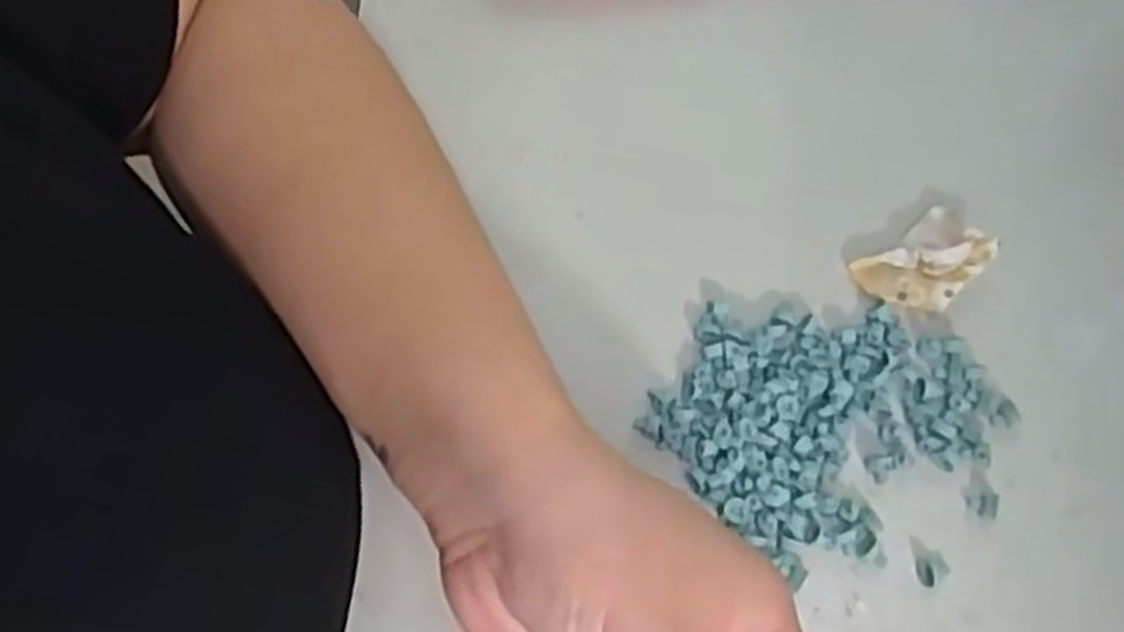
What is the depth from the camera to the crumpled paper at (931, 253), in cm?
35.6
